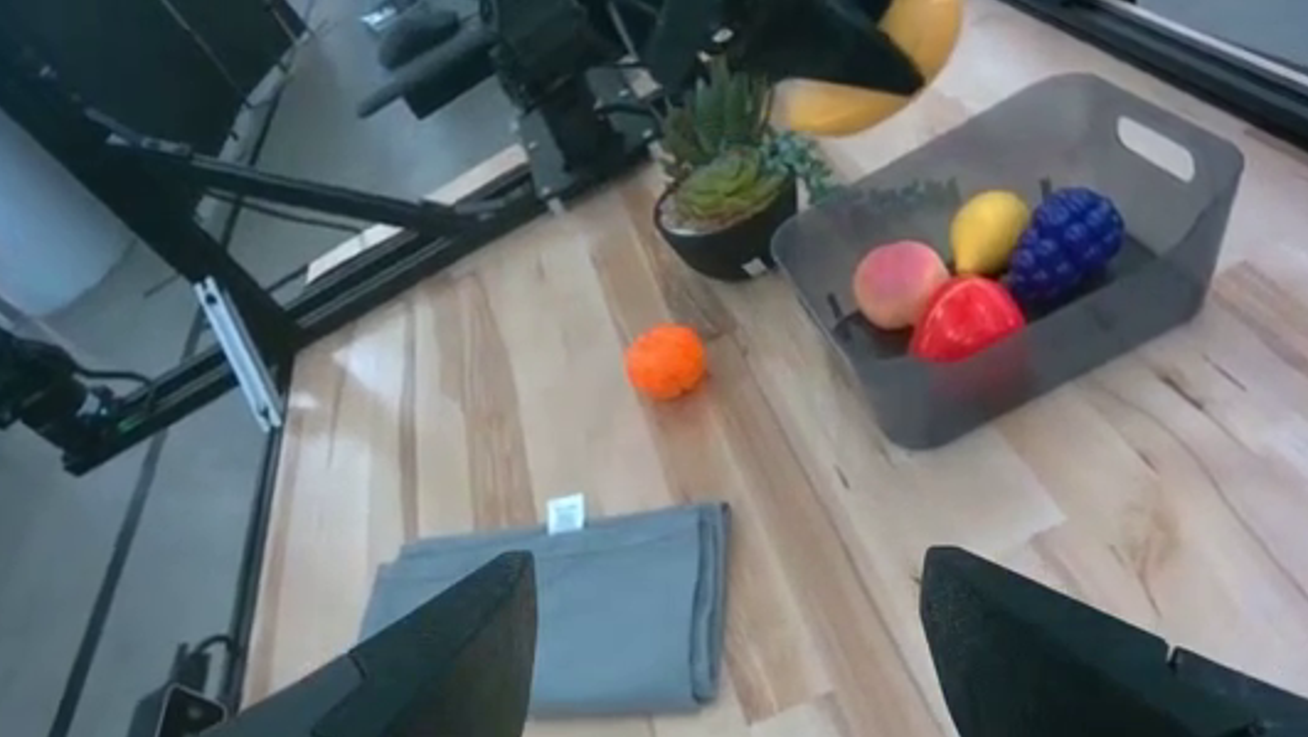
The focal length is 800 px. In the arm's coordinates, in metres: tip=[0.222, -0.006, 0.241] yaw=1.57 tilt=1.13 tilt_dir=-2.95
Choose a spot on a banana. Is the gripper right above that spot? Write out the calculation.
Banana: at (836, 112)
Going straight down, the gripper lands: below the image
Offset right in the image ≈ 0.036 m
Offset up in the image ≈ 0.303 m
Image right, in the arm's axes = (cos(yaw), sin(yaw)) = (cos(1.57), sin(1.57)) = (0.001, 1.000)
Image up, in the arm's axes = (-sin(yaw), cos(yaw)) = (-1.000, 0.001)
Move = offset right × image right + offset up × image up = 0.036 × (0.001, 1.000) + 0.303 × (-1.000, 0.001) = (-0.303, 0.036) m
New position = tip + move = (0.222, -0.006) + (-0.303, 0.036) = (-0.081, 0.030) m
Distance to move = √((-0.303)² + 0.036²) = 0.305 m
Lined up (within 0.02 m)? 0.305 ≥ 0.02, so no
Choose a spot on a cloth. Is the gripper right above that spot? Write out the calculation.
Cloth: at (629, 659)
Going straight down, the gripper lands: below the image
Offset right in the image ≈ -0.130 m
Offset up in the image ≈ 0.130 m
Image right, in the arm's axes = (cos(yaw), sin(yaw)) = (cos(1.57), sin(1.57)) = (0.001, 1.000)
Image up, in the arm's axes = (-sin(yaw), cos(yaw)) = (-1.000, 0.001)
Move = offset right × image right + offset up × image up = -0.130 × (0.001, 1.000) + 0.130 × (-1.000, 0.001) = (-0.130, -0.130) m
New position = tip + move = (0.222, -0.006) + (-0.130, -0.130) = (0.092, -0.136) m
Distance to move = √((-0.130)² + (-0.130)²) = 0.184 m
Lined up (within 0.02 m)? 0.184 ≥ 0.02, so no
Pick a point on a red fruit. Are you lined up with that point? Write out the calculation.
Red fruit: at (974, 316)
Going straight down, the gripper lands: below the image
Offset right in the image ≈ 0.074 m
Offset up in the image ≈ 0.253 m
Image right, in the arm's axes = (cos(yaw), sin(yaw)) = (cos(1.57), sin(1.57)) = (0.001, 1.000)
Image up, in the arm's axes = (-sin(yaw), cos(yaw)) = (-1.000, 0.001)
Move = offset right × image right + offset up × image up = 0.074 × (0.001, 1.000) + 0.253 × (-1.000, 0.001) = (-0.253, 0.074) m
New position = tip + move = (0.222, -0.006) + (-0.253, 0.074) = (-0.031, 0.068) m
Distance to move = √((-0.253)² + 0.074²) = 0.264 m
Lined up (within 0.02 m)? 0.264 ≥ 0.02, so no
